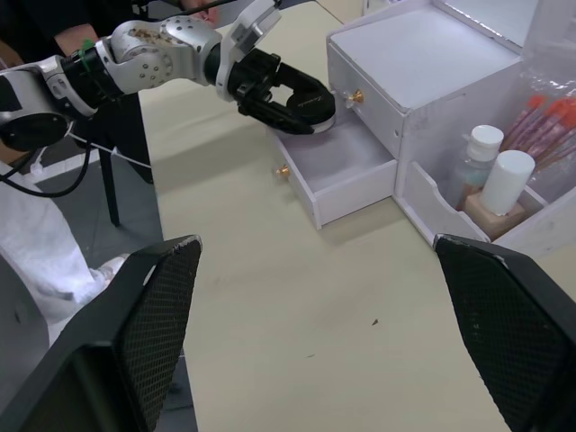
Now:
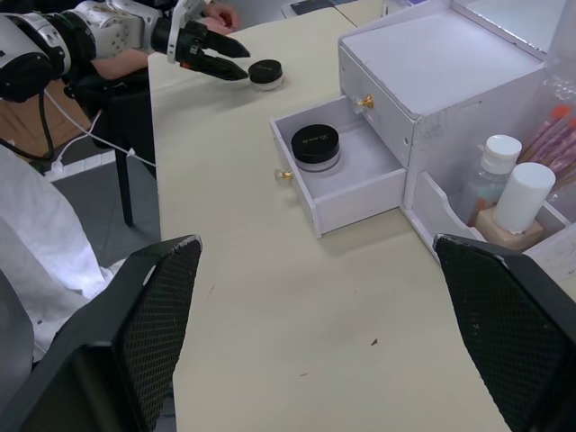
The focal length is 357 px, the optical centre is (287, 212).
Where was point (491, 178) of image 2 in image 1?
[477, 165]
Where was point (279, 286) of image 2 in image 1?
[282, 276]
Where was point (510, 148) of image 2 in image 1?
[494, 138]
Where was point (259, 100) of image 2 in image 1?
hidden
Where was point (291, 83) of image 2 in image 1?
hidden
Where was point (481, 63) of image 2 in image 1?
[463, 57]
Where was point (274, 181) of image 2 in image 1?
[270, 177]
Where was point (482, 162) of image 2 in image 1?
[468, 151]
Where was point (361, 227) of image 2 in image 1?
[356, 216]
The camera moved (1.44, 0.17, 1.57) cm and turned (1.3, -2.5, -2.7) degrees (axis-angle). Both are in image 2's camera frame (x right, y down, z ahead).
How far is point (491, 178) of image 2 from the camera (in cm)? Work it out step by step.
Match in image 1: (477, 165)
Lens distortion: small
Without the rotation = (477, 165) rotated by (-1.3, 2.5, 2.7) degrees = (499, 182)
Disparity in x = 499 - 491 = 8 px, too small to triangulate
Depth ≈ 24.9 cm
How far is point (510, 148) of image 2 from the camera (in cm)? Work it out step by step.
Match in image 1: (494, 138)
Lens distortion: small
Without the rotation = (494, 138) rotated by (-1.3, 2.5, 2.7) degrees = (518, 155)
Disparity in x = 518 - 510 = 8 px, too small to triangulate
Depth ≈ 23.7 cm
